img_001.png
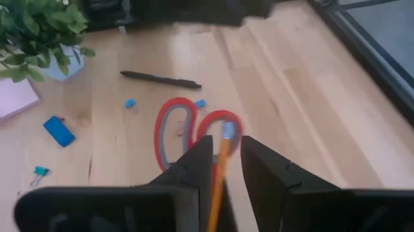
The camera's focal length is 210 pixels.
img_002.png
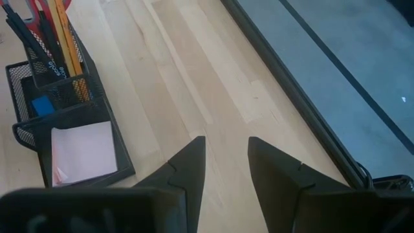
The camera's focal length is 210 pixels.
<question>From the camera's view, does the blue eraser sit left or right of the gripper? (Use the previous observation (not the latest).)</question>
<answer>left</answer>
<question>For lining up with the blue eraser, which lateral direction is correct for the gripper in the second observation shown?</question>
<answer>left</answer>
